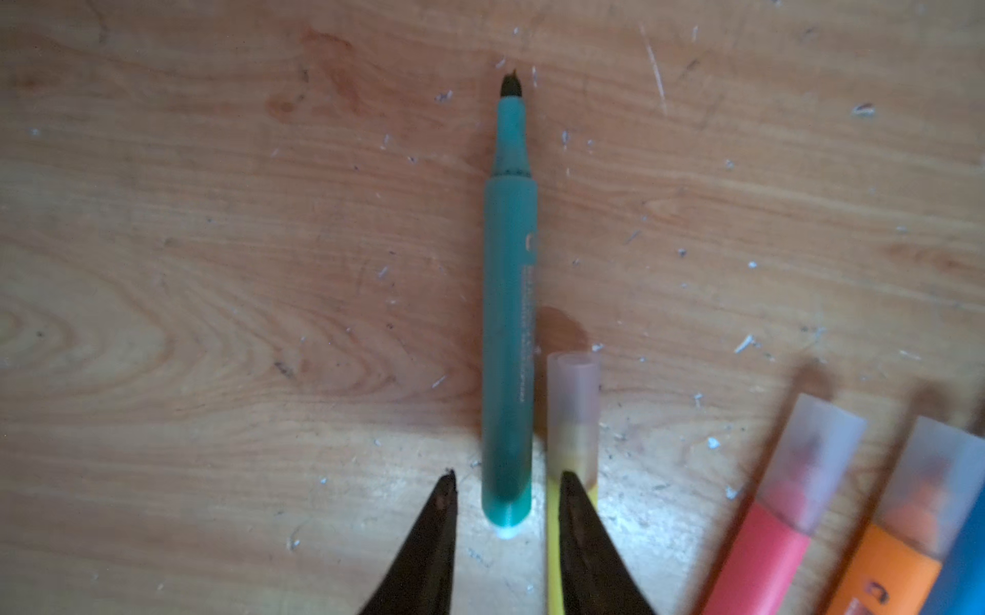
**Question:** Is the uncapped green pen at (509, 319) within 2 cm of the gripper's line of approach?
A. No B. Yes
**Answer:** A

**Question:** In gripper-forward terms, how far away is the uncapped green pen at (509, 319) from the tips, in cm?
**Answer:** 2.0 cm.

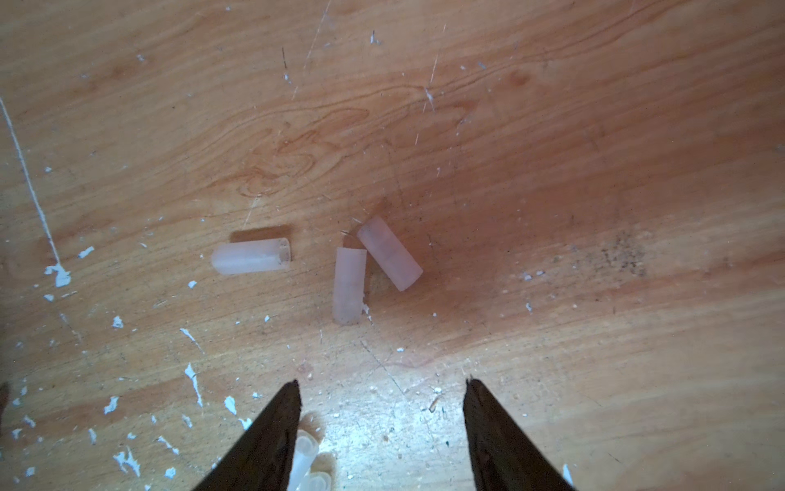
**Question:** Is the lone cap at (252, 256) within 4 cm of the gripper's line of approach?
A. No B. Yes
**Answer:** A

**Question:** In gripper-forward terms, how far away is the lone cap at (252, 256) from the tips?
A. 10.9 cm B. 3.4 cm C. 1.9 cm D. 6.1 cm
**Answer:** D

